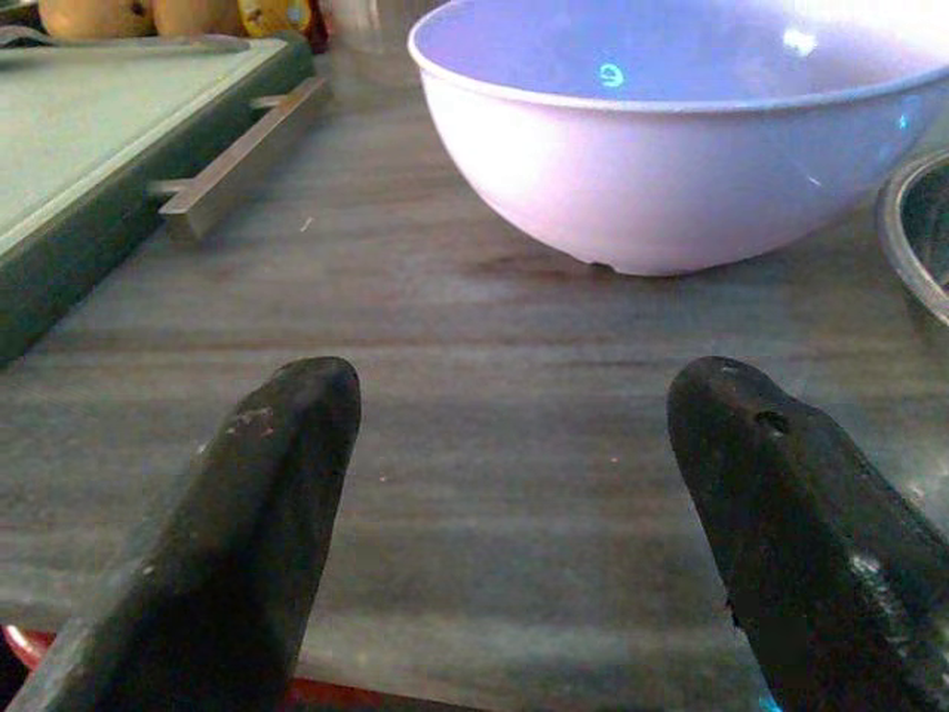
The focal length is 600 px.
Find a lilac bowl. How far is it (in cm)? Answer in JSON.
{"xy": [657, 137], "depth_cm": 11.8}
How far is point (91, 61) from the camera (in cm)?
33.6
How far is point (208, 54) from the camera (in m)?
0.33
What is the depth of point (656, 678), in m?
0.10
